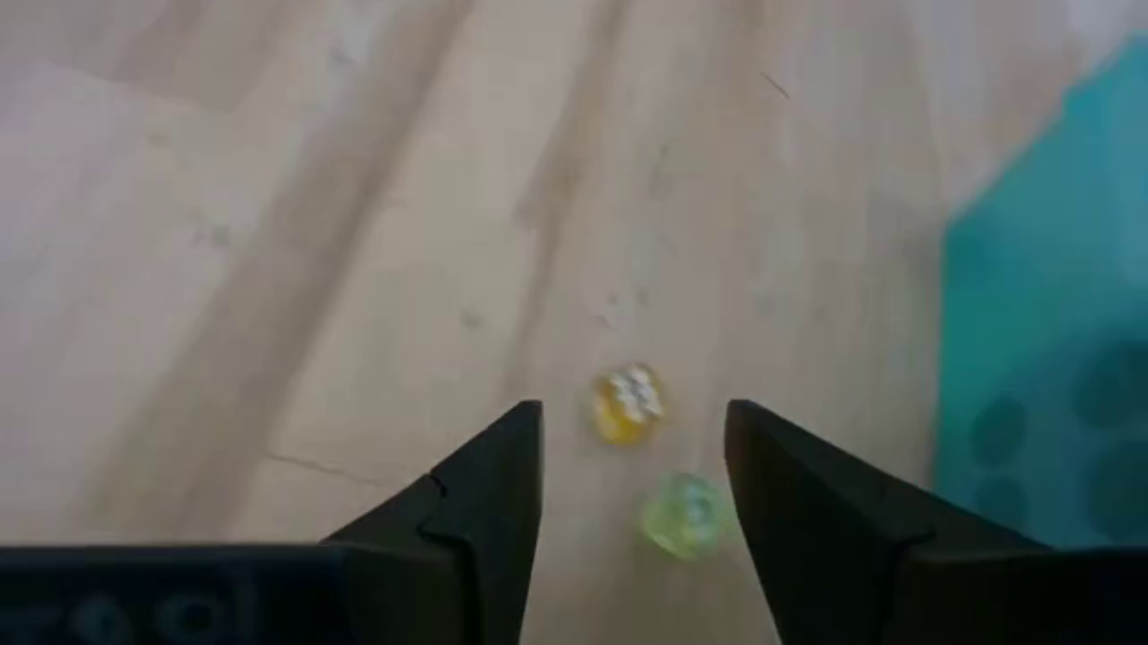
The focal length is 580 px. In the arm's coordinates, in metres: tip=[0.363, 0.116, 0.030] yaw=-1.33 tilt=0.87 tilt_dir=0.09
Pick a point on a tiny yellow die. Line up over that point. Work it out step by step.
Tiny yellow die: pixel (628, 404)
Spot straight below the gripper: (598, 463)
Error right in the picture ≈ 0.008 m
Error up in the picture ≈ 0.015 m
Picture right, in the arm's axes = (cos(yaw), sin(yaw)) = (cos(-1.33), sin(-1.33)) = (0.238, -0.971)
Picture up, in the arm's axes = (-sin(yaw), cos(yaw)) = (0.971, 0.238)
Move = error right × picture right + error up × picture up = 0.008 × (0.238, -0.971) + 0.015 × (0.971, 0.238) = (0.016, -0.004) m
New position = tip + move = (0.363, 0.116) + (0.016, -0.004) = (0.379, 0.112) m
Length of the move = √(0.016² + (-0.004)²) = 0.016 m
Lined up to begin with (within 0.02 m)? 0.016 < 0.02, so yes
